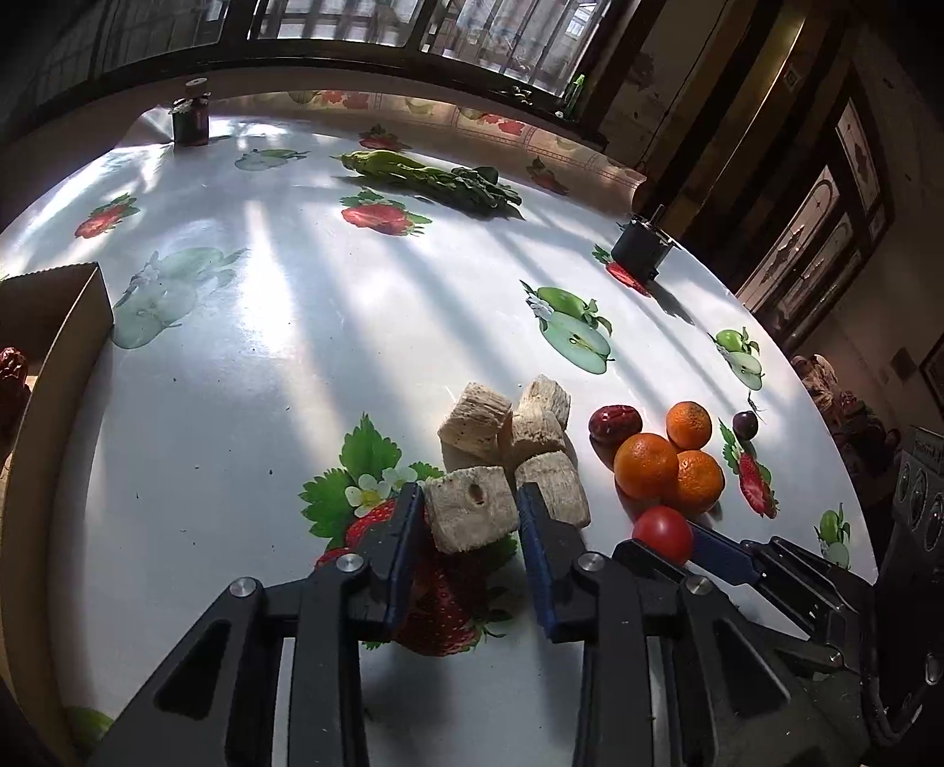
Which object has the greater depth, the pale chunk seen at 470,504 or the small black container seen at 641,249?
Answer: the small black container
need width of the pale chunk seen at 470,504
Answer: 2.8 cm
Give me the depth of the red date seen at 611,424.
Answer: 17.5 cm
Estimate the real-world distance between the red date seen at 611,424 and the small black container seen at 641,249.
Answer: 28.4 cm
